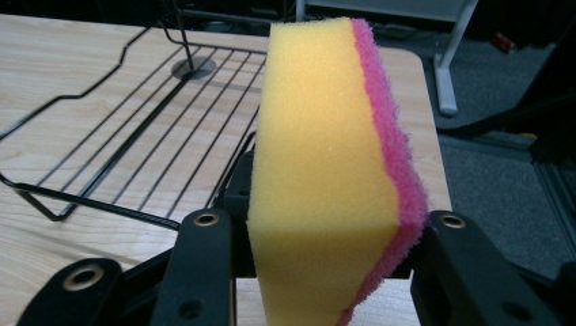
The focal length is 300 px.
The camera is 175 mm above the tabletop.
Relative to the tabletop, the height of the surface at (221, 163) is 0 mm.
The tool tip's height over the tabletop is 85 mm.
